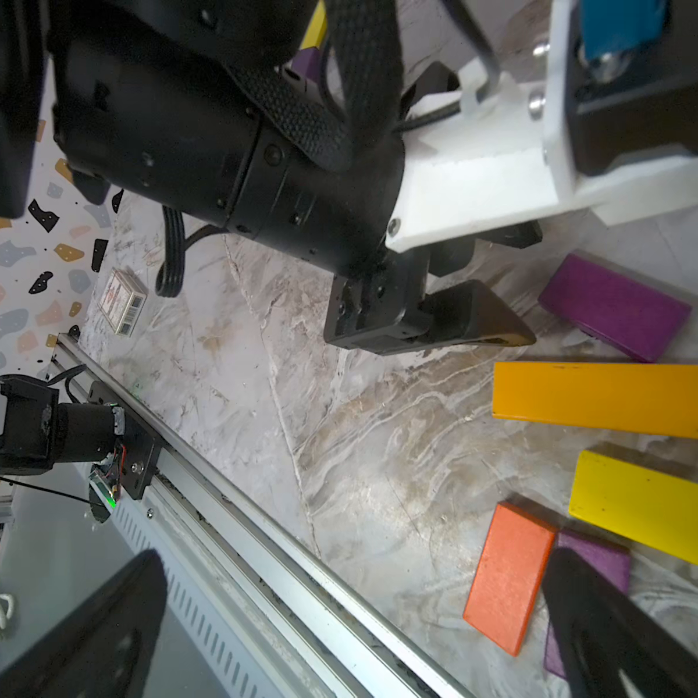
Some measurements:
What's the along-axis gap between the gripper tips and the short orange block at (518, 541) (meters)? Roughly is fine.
The short orange block at (518, 541) is 0.08 m ahead.
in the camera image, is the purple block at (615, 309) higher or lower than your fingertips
In the camera image, the purple block at (615, 309) appears higher than the fingertips.
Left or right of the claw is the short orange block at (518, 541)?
Right, no doubt.
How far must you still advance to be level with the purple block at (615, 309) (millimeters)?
Around 119 mm forward.
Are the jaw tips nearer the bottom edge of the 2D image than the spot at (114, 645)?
No.
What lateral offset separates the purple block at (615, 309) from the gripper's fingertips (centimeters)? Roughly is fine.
Something like 13 cm right.
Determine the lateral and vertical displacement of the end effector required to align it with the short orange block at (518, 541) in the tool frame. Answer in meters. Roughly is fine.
The in-plane displacement from the gripper axis to the short orange block at (518, 541) amounts to 0.08 m right and 0.08 m down.
